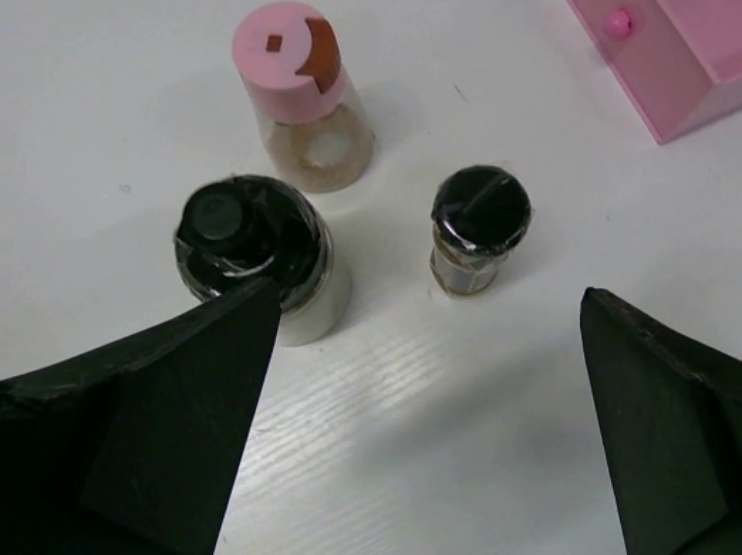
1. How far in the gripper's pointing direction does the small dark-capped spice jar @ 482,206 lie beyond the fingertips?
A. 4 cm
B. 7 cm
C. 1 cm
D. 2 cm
B
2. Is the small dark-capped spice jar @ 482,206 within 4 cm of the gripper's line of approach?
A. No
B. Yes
A
